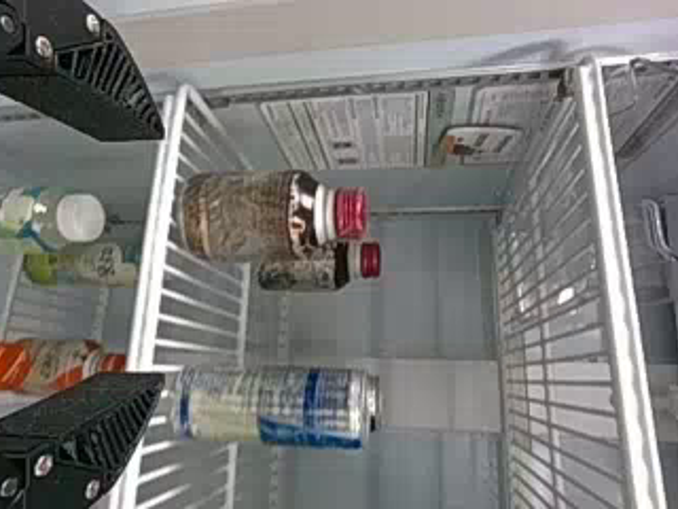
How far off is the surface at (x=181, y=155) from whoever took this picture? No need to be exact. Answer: Approx. 34 centimeters.
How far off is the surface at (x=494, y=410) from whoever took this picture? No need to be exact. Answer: Approx. 55 centimeters.
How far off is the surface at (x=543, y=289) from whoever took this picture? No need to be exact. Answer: Approx. 41 centimeters.
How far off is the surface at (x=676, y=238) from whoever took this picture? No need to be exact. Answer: Approx. 55 centimeters.
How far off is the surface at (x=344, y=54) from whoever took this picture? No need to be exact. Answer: Approx. 33 centimeters.
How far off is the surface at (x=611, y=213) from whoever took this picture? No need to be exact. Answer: Approx. 26 centimeters.
